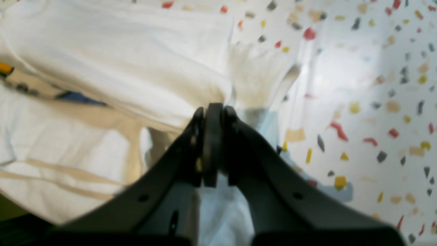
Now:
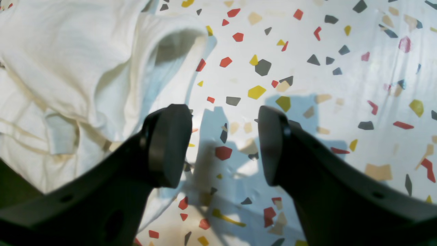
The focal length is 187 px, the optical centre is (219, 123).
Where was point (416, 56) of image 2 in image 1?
[321, 38]
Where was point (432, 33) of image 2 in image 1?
[332, 21]
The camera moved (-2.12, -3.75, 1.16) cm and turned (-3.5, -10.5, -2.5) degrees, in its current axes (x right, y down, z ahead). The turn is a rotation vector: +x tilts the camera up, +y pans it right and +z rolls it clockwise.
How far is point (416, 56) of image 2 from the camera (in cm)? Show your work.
Match in image 1: (321, 38)
Lens distortion: too large to triangulate
Depth ~ 15.3 cm
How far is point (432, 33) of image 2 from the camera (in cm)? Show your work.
Match in image 1: (332, 21)
Lens distortion: too large to triangulate
Depth ~ 15.2 cm
